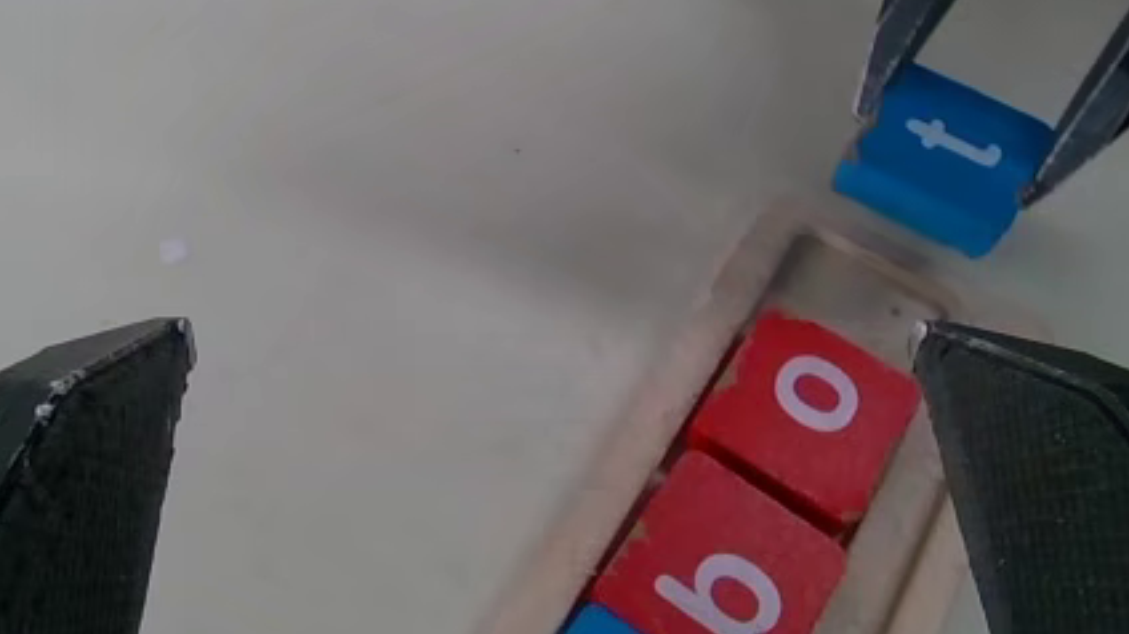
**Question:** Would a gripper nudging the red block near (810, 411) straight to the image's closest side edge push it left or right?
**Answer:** Right

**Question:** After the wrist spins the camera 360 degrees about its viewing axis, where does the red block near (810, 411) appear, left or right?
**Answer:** Right

